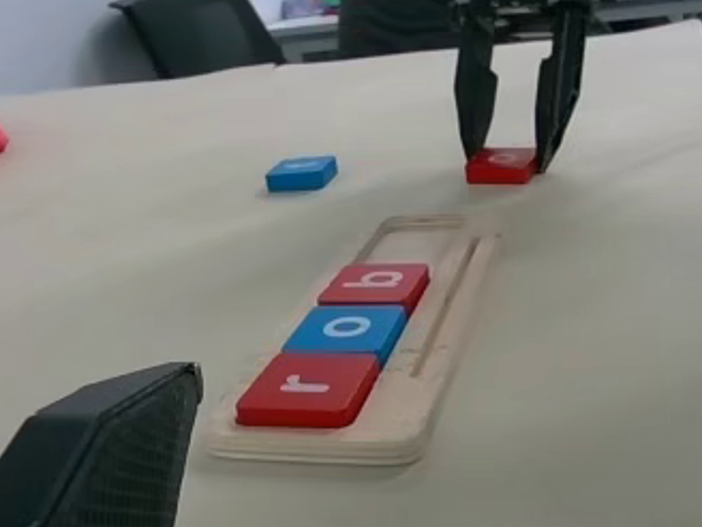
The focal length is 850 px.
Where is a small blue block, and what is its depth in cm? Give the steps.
Location: (294, 174)
Opposite edges: (266, 177), (336, 171)
Span in the image = √((336 - 266)² + (177 - 171)²) = 70 px
True span ≈ 3.6 cm
Depth = focal length × true span / span in the image = 850 × 3.6 / 70 = 43.7 cm
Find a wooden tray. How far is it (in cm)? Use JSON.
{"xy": [390, 435], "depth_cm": 20.9}
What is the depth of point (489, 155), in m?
0.417
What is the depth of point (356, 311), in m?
0.269
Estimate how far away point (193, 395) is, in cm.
10.3
